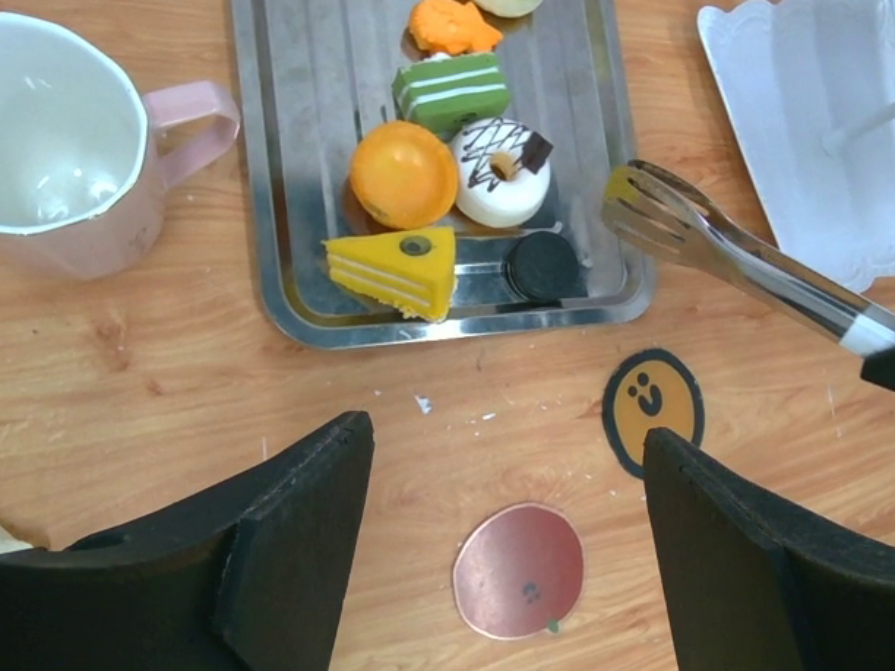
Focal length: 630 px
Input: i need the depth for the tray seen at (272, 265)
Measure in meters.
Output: Approx. 0.350m
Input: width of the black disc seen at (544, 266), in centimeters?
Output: Approx. 4.9cm
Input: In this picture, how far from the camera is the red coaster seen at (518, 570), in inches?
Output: Approx. 15.3in
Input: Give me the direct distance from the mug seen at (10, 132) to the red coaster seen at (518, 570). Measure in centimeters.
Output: Approx. 34.3cm
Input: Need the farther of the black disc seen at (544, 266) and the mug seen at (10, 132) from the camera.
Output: The black disc
